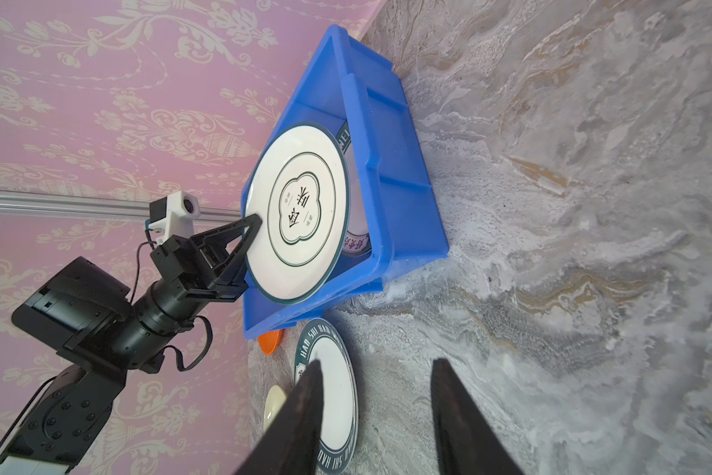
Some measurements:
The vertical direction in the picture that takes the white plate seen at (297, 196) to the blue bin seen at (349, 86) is up.
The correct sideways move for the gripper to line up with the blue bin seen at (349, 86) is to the left.
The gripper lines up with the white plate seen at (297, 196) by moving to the left.
